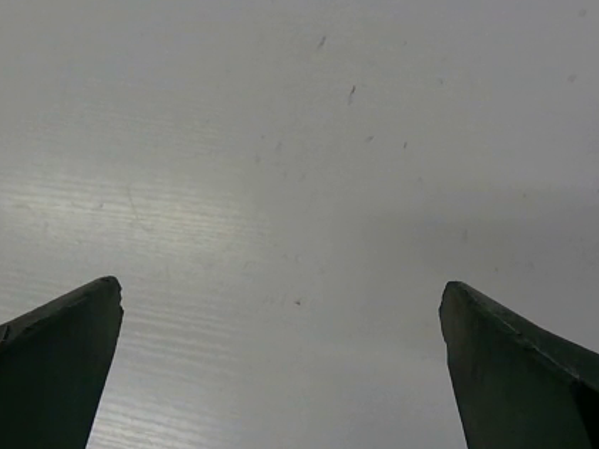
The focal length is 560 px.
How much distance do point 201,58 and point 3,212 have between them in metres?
0.150

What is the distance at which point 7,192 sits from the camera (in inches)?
13.13

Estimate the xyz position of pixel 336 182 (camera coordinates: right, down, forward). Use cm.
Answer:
(2.1, -2.3, 31.1)

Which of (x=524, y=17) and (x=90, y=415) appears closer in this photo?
(x=90, y=415)

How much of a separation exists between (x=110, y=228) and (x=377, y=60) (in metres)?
0.182

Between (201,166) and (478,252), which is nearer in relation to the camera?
(478,252)

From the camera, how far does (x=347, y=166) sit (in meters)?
0.312

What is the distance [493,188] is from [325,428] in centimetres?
15.6

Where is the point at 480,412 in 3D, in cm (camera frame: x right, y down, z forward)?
(3.8, 3.9, 11.6)

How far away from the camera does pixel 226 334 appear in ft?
1.000

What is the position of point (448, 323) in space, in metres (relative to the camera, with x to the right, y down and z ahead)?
(0.038, 0.025, 0.141)

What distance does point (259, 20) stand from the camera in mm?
332

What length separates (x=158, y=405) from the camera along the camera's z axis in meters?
0.303

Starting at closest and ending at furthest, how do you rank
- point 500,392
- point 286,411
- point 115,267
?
point 500,392 → point 286,411 → point 115,267

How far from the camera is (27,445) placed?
100 mm

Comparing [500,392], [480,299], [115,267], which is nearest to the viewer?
[500,392]

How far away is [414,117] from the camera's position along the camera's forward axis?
31.2cm

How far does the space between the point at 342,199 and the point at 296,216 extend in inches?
1.06

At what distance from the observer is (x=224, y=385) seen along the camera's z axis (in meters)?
0.301

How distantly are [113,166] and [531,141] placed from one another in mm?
237

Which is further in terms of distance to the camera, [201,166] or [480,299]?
[201,166]

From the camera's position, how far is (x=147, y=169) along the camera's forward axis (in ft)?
1.068

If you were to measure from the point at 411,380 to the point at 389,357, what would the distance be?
0.053 feet
